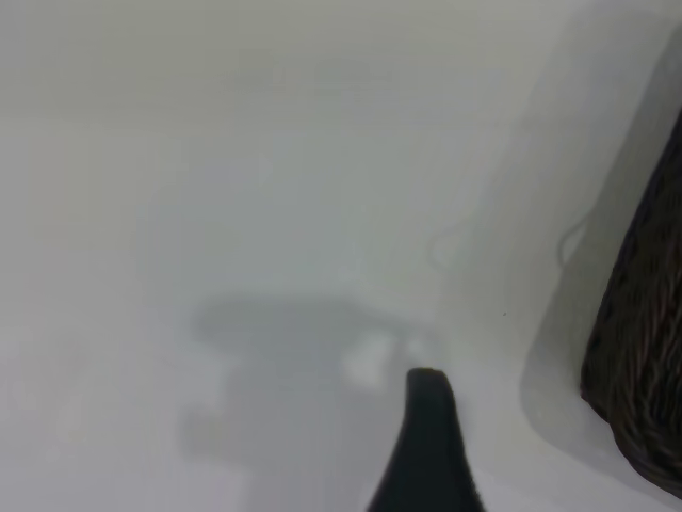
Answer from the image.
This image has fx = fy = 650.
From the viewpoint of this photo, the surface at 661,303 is 30.1cm away.
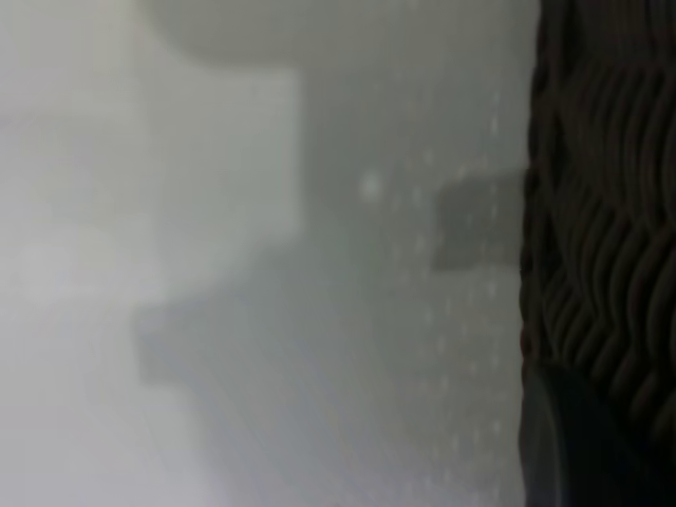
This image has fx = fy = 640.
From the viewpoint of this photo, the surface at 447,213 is 16.6cm away.
